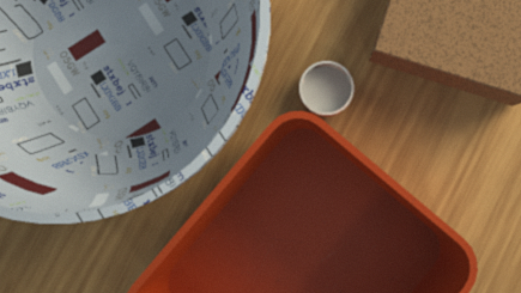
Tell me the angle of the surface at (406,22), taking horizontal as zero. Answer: 0 deg.
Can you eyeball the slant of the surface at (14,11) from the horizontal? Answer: 50 deg.
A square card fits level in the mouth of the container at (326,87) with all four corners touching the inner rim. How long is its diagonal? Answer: 2.9cm.
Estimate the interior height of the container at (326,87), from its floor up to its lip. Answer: 1.0cm.
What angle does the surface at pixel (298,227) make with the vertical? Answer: 90 deg.
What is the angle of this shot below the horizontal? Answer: 84 deg.
